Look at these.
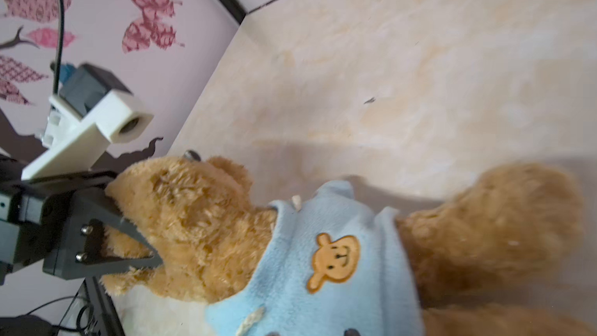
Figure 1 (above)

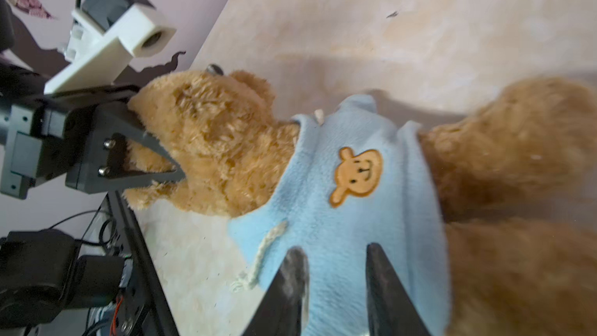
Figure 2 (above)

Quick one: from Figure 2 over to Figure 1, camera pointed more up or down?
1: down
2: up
2: up
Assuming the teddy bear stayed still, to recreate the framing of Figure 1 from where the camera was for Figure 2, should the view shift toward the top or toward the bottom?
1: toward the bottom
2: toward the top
2: toward the top
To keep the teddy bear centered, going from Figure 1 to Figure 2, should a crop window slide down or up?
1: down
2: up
2: up
